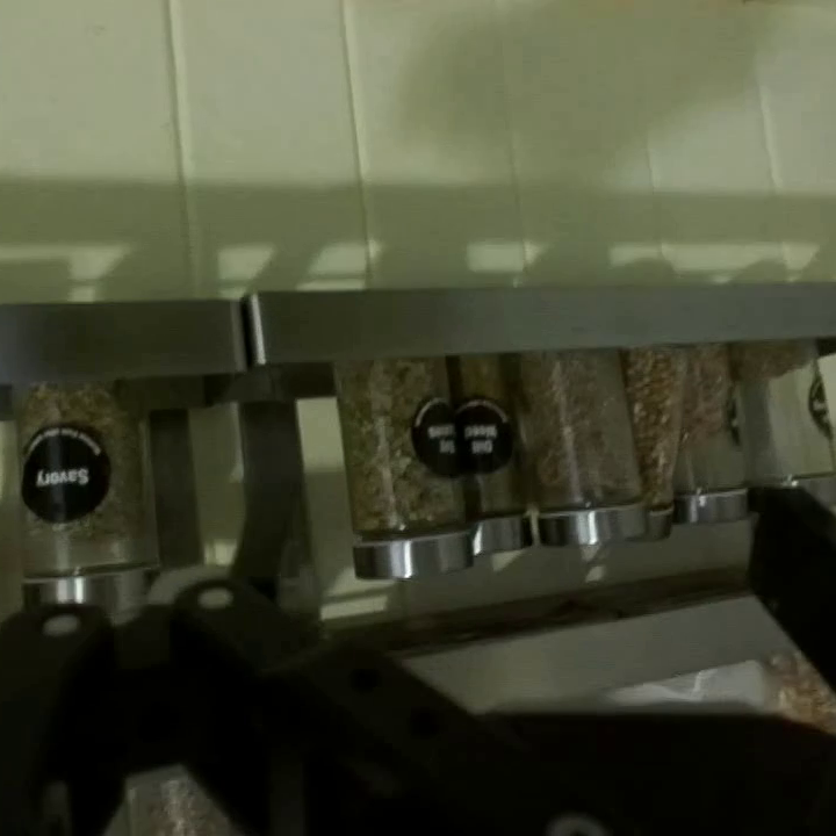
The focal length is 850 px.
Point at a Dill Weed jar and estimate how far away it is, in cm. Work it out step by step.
Pixel: (398, 433)
Opposite edges: (392, 360), (415, 575)
Span in pixels = √((415 − 392)² + (575 − 360)²) = 216 px
Real span ≈ 7.8 cm
Depth = focal length × real span / span in pixels = 850 × 7.8 / 216 = 30.7 cm
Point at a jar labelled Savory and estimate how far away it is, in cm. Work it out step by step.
Pixel: (84, 451)
Opposite edges: (75, 383), (91, 572)
Span in pixels = √((91 − 75)² + (572 − 383)²) = 190 px
Real span ≈ 6.1 cm
Depth = focal length × real span / span in pixels = 850 × 6.1 / 190 = 27.3 cm
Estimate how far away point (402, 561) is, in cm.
30.3
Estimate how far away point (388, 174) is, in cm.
40.8
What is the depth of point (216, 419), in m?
0.363
